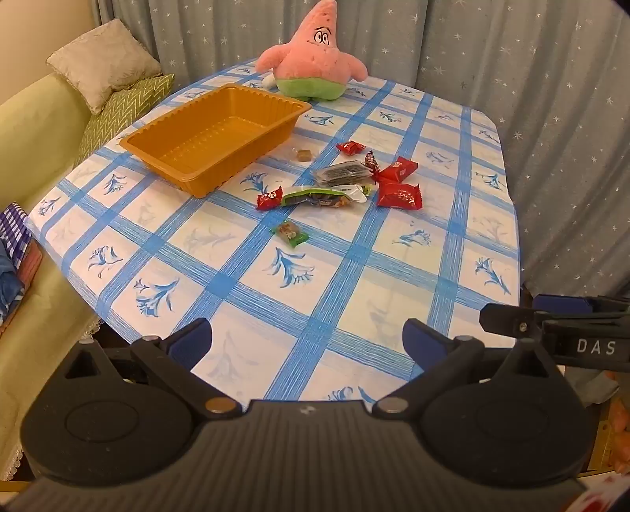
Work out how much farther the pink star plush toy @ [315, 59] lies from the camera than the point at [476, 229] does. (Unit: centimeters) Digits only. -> 12.2
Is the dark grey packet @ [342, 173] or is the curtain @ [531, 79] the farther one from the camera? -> curtain
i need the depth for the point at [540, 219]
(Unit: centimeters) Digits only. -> 84.7
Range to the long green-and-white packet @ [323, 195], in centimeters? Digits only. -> 38.0
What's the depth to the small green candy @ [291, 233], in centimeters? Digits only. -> 34.8
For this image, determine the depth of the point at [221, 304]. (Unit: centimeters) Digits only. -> 30.1
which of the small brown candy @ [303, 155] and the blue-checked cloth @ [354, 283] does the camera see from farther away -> small brown candy
